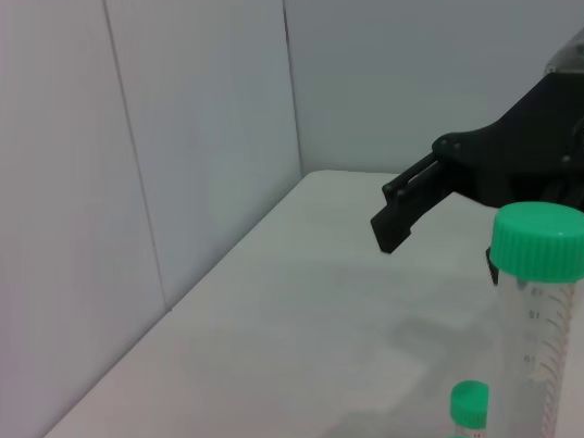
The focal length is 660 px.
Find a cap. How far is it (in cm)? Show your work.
Location: (468, 400)
Edges: (469, 380), (469, 427)
Size in the image = 427 - 380 = 47 px
Real size ≈ 2.2 cm
Distance from the camera = focal length * real size / size in the image = 660 * 2.2 / 47 = 30.9 cm
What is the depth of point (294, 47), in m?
0.90
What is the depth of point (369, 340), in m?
0.56
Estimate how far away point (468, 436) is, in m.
0.30
